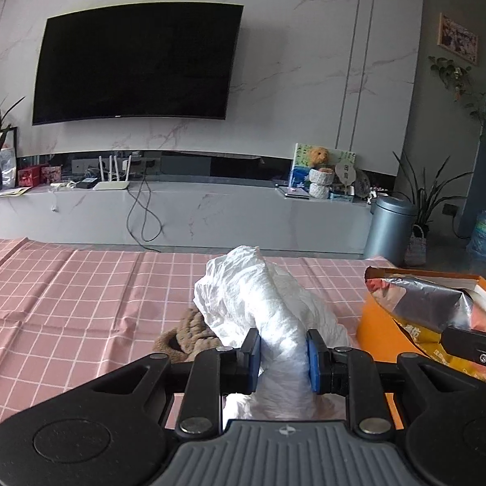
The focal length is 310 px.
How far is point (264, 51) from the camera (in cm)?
143.5
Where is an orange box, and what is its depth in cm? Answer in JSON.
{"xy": [379, 334], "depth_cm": 37.4}
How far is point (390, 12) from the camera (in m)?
1.411
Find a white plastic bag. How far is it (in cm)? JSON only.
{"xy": [243, 292], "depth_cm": 14.8}
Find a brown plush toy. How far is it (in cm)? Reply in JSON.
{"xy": [193, 337], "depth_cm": 32.7}
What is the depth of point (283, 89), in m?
1.568
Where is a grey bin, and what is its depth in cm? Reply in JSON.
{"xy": [395, 215], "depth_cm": 155.9}
